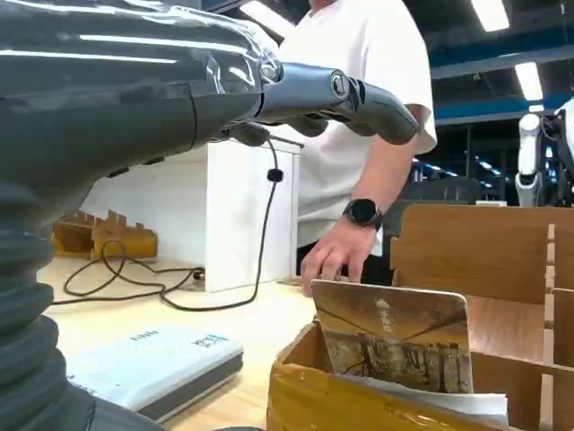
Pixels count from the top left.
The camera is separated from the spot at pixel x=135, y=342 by 29.4 centimeters.
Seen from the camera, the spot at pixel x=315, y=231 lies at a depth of 81.5 centimeters.
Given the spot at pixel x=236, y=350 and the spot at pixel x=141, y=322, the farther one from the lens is the spot at pixel x=141, y=322.
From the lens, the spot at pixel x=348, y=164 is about 77.8 centimeters away.
